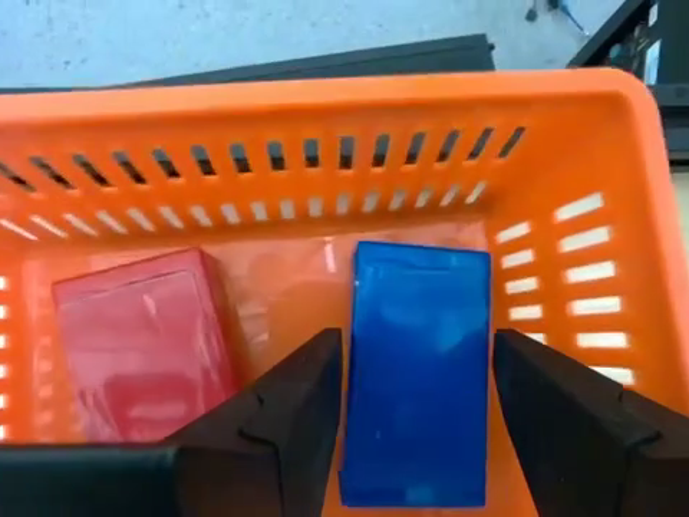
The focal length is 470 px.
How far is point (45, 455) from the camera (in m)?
0.04
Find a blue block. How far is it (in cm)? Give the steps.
Location: (416, 365)
Opposite edges: (349, 374), (486, 378)
Size in pixels = √((486 - 349)² + (378 - 374)²) = 137 px
Physical size ≈ 3.0 cm
Depth = focal length · physical size / size in pixels = 470 · 3.0 / 137 = 10.3 cm
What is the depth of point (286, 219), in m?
0.12
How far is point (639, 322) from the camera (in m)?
0.09
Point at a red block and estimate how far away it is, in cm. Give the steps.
Location: (141, 345)
Opposite edges: (68, 369), (224, 331)
Size in pixels = √((224 - 68)² + (369 - 331)²) = 161 px
Physical size ≈ 3.6 cm
Depth = focal length · physical size / size in pixels = 470 · 3.6 / 161 = 10.5 cm
